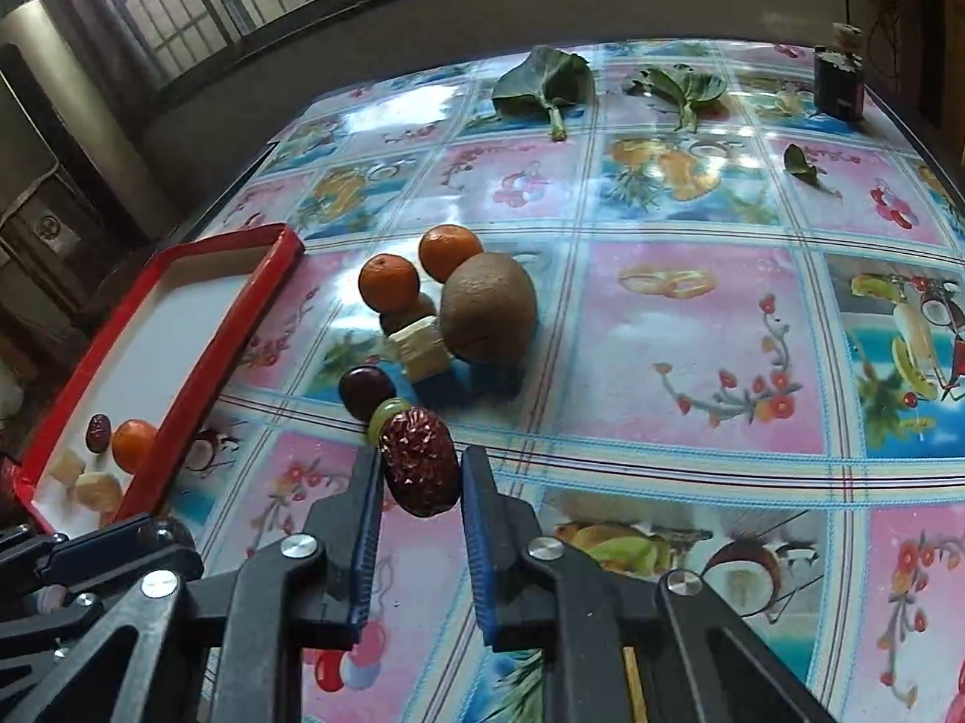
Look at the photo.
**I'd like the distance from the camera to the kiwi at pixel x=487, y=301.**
I'd say 20.0 cm.

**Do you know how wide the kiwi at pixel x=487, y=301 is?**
Roughly 4.4 cm.

